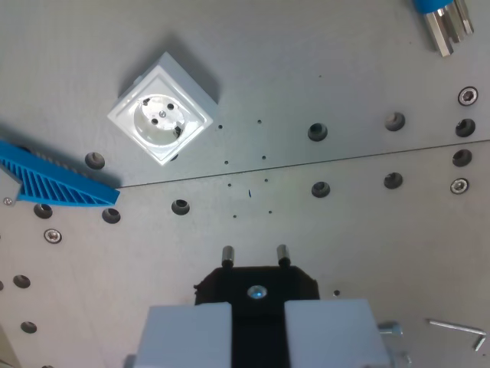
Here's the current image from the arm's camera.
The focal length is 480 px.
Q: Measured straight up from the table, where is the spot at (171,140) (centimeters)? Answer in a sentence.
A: Its height is 4.6cm.
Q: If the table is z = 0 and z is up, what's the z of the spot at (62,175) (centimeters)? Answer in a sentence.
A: Its height is 2.2cm.
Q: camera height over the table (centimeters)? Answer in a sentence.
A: It's 40.6cm up.
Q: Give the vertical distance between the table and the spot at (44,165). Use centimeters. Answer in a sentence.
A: It's 1.8cm up.
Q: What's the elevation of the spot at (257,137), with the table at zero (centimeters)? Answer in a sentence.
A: Its height is 0.0cm.
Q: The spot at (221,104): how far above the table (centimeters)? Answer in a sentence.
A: Its height is 0.0cm.
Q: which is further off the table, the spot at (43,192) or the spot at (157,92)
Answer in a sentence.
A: It's the spot at (157,92).
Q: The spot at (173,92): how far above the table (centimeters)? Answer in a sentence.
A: Its height is 4.9cm.
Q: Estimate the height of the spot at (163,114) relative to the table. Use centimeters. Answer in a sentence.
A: Its height is 3.3cm.
